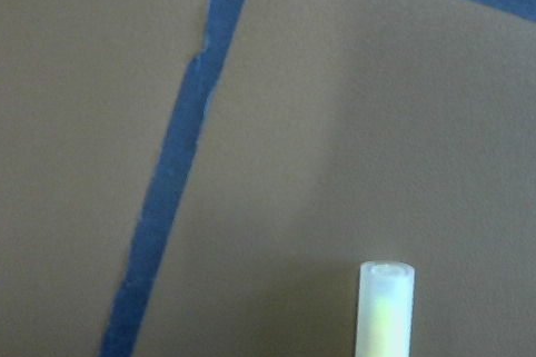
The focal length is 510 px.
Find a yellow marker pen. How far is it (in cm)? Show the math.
Position in the image: (387, 281)
Edges: (357, 332), (409, 335)
Span in the image = √((409 − 357)² + (335 − 332)²) = 52 px
Physical span ≈ 1.5 cm
Distance = focal length × physical span ÷ span in the image = 510 × 1.5 ÷ 52 = 14.7 cm
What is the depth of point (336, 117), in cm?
15.4
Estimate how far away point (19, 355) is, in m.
0.15
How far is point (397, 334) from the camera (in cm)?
15.0
